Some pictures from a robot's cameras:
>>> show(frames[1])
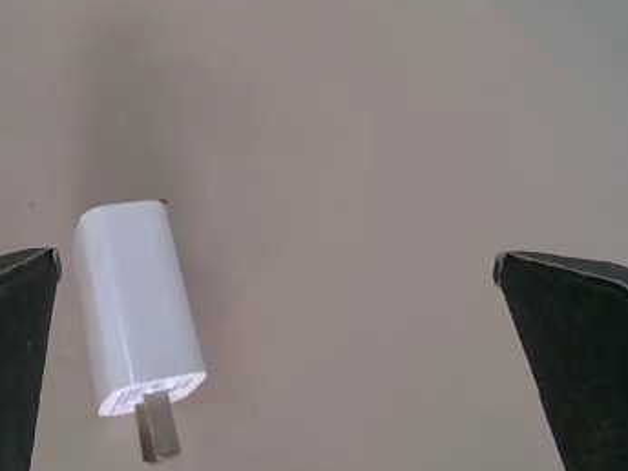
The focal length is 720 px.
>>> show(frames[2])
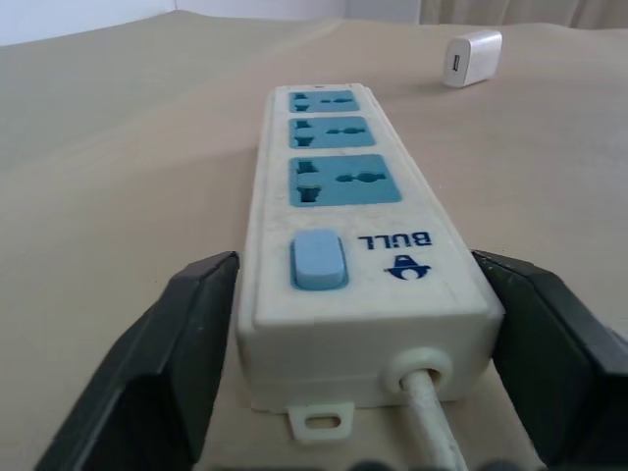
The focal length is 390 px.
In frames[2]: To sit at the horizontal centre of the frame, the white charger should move left.
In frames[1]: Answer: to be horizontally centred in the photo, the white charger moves right.
